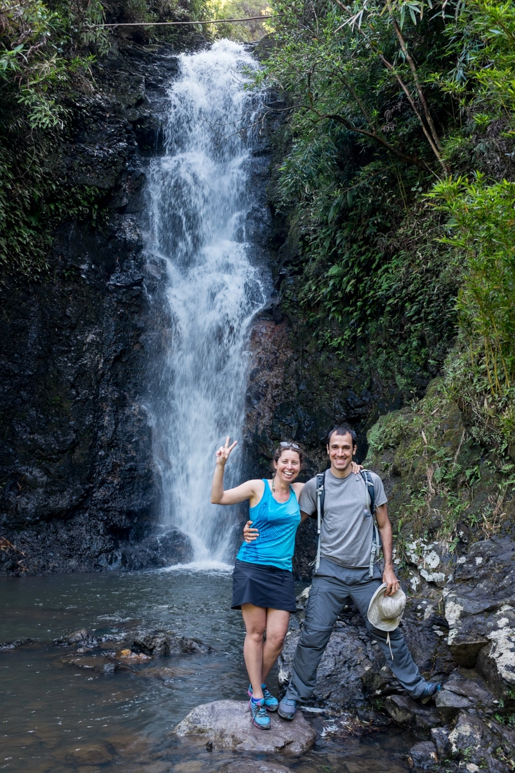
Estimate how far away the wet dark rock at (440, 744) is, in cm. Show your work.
Endpoints: (439, 726), (443, 758)
Real size ≈ 18.6 cm
Size in the image = √((443 − 439)² + (758 − 726)²) = 32 px
Focal length ≈ 570 px
Depth = focal length × real size / size in the image = 570 × 18.6 / 32 = 331.3 cm
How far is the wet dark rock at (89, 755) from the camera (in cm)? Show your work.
Endpoints: (65, 756), (111, 754)
Real size ≈ 27.4 cm
Size in the image = √((111 − 65)² + (756 − 754)²) = 46 px
Depth = focal length × real size / size in the image = 570 × 27.4 / 46 = 339.5 cm
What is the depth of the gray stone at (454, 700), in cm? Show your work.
Endpoints: (435, 702), (474, 705)
Real size ≈ 23.9 cm
Size in the image = √((474 − 435)² + (705 − 702)²) = 39 px
Depth = focal length × real size / size in the image = 570 × 23.9 / 39 = 349.3 cm
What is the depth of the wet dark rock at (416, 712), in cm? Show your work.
Endpoints: (384, 702), (440, 725)
Real size ≈ 39.1 cm
Size in the image = √((440 − 384)² + (725 − 702)²) = 61 px
Depth = focal length × real size / size in the image = 570 × 39.1 / 61 = 365.4 cm
